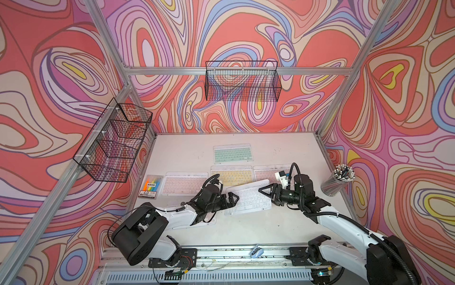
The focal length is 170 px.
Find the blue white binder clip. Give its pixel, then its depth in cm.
(258, 251), 75.1 cm
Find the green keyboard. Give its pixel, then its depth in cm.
(226, 153), 111.7 cm
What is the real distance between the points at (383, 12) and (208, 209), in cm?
109.2
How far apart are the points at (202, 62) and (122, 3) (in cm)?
38.0
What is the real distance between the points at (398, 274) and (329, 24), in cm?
92.8
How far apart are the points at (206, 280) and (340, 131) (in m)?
1.041
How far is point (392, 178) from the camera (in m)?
0.704
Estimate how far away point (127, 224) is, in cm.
45.7
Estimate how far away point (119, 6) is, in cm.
71.5
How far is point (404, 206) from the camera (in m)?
0.656
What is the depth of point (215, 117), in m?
1.169
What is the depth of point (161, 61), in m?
0.893
